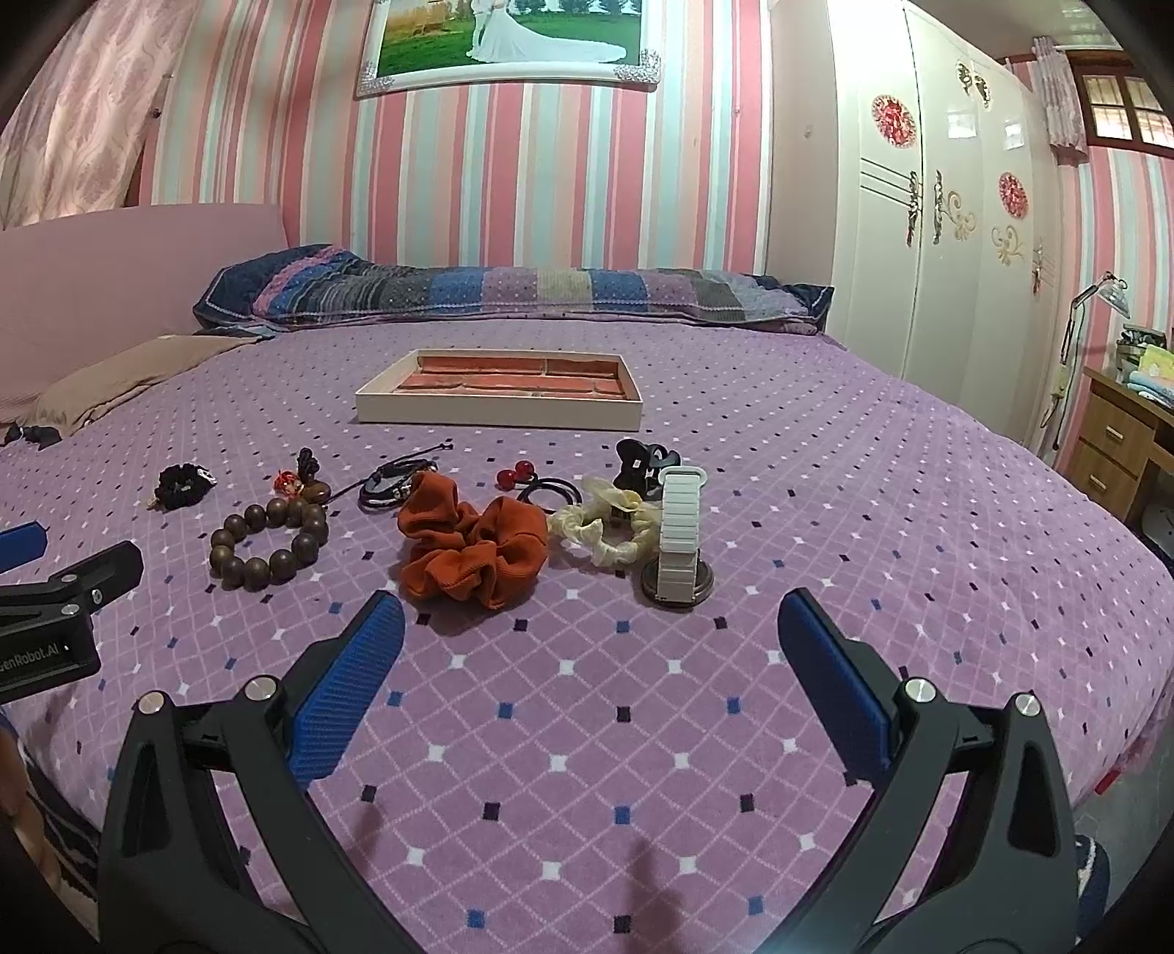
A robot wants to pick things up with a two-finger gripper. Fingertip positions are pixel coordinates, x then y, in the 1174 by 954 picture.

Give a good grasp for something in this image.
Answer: [[214, 591], [252, 554]]

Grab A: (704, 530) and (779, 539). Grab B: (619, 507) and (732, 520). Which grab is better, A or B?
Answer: B

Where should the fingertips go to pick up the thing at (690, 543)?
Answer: [[638, 532], [715, 536]]

